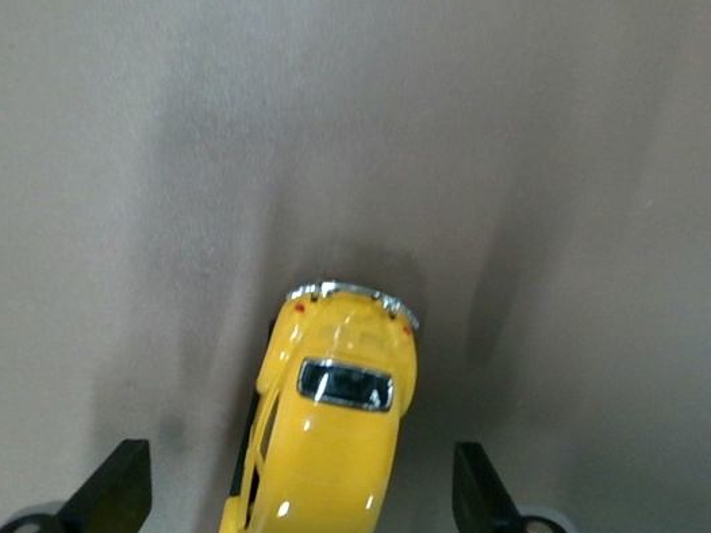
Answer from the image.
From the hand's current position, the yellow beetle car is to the right.
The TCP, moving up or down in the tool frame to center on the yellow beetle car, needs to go 3.3 centimetres up.
